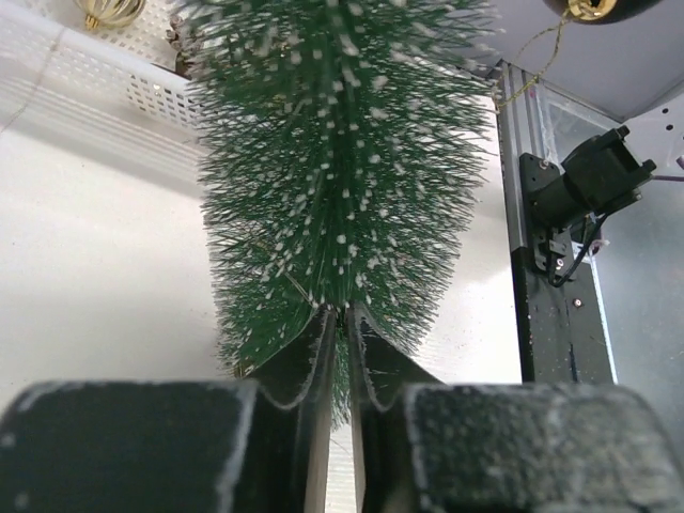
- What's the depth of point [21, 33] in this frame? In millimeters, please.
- Approximately 336 mm.
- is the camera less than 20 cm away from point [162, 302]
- no
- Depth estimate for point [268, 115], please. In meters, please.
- Around 0.133 m.
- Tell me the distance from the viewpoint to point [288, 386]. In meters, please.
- It's 0.076 m away.
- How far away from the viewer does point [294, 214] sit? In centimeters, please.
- Point [294, 214] sits about 14.7 cm away.
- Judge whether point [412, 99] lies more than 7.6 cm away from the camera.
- yes
